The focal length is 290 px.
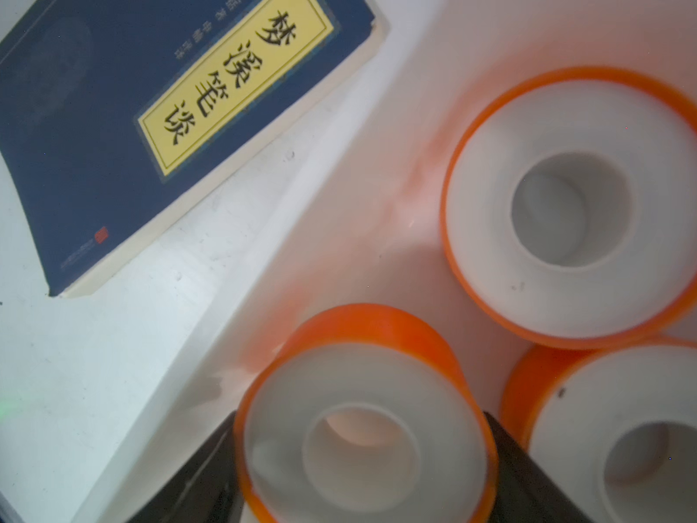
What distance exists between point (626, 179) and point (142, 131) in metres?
0.18

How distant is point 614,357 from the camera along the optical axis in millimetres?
78

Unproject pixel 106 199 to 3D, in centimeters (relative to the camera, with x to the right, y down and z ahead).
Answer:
(-11.2, -2.7, 13.8)

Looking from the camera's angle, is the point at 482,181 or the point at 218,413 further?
the point at 218,413

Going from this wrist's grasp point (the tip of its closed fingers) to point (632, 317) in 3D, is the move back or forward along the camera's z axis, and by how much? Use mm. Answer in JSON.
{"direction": "back", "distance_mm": 18}

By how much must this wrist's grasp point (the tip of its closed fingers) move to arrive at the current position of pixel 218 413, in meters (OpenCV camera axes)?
(-0.063, 0.017, 0.044)

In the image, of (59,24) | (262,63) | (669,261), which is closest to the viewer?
(669,261)

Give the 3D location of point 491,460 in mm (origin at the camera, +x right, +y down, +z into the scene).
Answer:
(35, 45, 71)

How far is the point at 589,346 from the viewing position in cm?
8.0

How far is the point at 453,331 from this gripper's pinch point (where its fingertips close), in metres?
0.05

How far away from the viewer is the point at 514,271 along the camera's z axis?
0.280 ft

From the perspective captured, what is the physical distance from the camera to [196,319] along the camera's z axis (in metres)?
0.14

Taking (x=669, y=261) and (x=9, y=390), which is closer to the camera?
(x=669, y=261)

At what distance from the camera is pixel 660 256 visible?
0.250 feet

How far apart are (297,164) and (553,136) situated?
93 mm

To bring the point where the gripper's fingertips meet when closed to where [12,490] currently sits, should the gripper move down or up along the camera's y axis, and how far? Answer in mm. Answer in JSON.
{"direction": "down", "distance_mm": 71}

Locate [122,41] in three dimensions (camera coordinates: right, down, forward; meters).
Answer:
(-0.105, -0.095, 0.137)

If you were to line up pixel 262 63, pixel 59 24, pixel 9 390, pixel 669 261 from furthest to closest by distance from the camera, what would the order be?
pixel 9 390 → pixel 59 24 → pixel 262 63 → pixel 669 261

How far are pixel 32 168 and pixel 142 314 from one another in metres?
0.09

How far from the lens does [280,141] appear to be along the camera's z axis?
129 millimetres

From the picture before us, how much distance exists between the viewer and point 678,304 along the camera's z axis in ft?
0.25

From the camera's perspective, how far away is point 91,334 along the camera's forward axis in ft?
0.51

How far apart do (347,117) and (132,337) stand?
145 mm

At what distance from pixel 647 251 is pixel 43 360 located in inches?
10.55

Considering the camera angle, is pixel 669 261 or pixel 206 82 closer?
pixel 669 261

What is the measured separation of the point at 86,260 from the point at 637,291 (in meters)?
0.21

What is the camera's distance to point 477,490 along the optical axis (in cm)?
7.1
